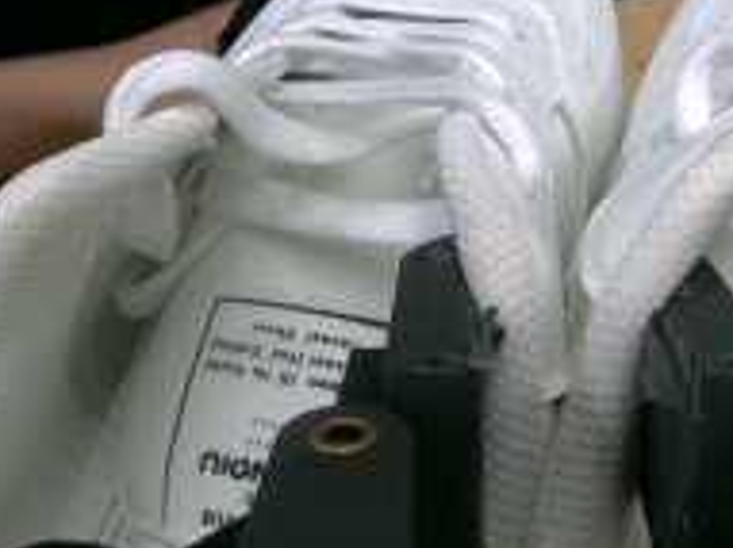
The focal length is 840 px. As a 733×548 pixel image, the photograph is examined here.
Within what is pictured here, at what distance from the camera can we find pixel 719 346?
7.5cm

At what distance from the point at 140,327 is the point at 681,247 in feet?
0.280

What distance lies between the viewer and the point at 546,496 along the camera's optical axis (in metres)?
0.087

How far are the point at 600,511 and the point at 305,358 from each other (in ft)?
0.168

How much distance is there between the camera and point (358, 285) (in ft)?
0.408

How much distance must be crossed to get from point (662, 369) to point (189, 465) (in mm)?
70

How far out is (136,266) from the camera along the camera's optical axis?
12.7 cm

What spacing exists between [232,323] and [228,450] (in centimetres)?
1.9

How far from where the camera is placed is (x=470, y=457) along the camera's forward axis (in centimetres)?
7.8

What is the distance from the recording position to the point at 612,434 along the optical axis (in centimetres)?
8.5

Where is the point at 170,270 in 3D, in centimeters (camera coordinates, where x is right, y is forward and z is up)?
(-2.9, 13.3, 0.1)

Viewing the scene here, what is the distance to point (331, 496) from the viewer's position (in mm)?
64

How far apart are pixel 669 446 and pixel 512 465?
0.057 feet

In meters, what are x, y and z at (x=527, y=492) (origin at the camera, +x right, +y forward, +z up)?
(0.017, 0.088, -0.023)

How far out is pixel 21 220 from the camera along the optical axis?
0.092 meters

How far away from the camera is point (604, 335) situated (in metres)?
0.087

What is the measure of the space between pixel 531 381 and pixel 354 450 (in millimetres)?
26

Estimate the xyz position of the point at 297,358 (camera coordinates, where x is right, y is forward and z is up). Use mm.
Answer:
(-9, 123, -12)
